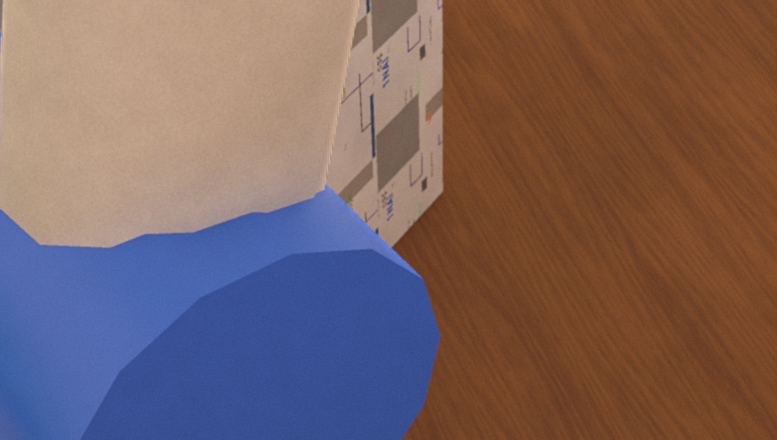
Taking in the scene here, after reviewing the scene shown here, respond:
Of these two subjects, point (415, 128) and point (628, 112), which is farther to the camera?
point (628, 112)

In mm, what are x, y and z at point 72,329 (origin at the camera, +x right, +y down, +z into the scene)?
(-69, 24, 381)

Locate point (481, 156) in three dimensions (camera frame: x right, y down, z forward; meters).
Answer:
(0.040, -0.027, 0.743)

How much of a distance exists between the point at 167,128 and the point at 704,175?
40.4cm

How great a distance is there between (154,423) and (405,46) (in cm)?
29.0

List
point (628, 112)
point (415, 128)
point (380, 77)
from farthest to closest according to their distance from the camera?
point (628, 112), point (415, 128), point (380, 77)

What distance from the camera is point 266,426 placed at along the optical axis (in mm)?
410

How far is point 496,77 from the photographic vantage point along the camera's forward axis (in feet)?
2.569

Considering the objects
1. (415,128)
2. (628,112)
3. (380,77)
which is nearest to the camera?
(380,77)

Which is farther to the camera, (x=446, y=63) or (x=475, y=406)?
(x=446, y=63)

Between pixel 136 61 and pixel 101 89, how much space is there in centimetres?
1.2

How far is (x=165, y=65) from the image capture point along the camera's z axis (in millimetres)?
361

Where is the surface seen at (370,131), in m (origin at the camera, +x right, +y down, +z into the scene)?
(-0.007, -0.033, 0.648)

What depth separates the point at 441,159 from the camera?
0.713 metres

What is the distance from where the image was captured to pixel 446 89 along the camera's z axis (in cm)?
77.7

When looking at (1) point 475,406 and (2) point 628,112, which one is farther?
(2) point 628,112

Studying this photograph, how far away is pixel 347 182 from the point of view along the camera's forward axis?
64.7 centimetres

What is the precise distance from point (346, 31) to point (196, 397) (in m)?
0.088

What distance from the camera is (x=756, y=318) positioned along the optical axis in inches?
26.38

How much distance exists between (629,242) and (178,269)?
35.6 cm

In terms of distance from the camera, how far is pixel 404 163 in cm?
68.4

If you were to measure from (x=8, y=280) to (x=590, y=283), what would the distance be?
1.091ft

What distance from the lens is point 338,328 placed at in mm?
405
